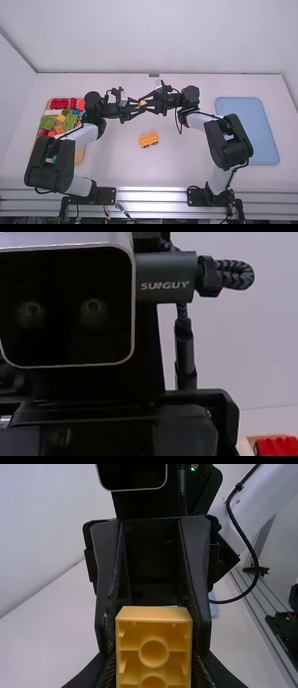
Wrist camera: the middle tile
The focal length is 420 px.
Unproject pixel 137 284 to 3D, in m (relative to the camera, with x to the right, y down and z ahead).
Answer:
(-0.004, -0.017, 0.126)

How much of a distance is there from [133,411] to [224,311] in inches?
25.56

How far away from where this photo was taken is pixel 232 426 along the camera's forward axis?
0.520 ft

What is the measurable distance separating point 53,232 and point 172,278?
0.037 meters

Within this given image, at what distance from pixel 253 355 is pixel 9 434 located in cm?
70.7

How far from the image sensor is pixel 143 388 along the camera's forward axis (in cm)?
15.3

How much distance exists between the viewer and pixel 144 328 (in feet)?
0.465

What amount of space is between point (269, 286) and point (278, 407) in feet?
0.736

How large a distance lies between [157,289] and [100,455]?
0.190ft

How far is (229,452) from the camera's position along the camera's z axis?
16.3 cm

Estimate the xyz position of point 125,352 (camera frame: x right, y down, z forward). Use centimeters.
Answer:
(-0.7, 0.3, 13.1)

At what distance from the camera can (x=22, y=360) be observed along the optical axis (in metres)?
0.127

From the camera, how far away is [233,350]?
79.1 cm

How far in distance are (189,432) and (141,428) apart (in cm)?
1.7

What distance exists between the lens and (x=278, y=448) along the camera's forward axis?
61.2cm

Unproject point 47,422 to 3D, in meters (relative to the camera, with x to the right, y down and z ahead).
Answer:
(-0.034, 0.026, 0.133)

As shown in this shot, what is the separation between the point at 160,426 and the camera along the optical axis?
132 mm

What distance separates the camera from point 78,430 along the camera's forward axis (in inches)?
5.32
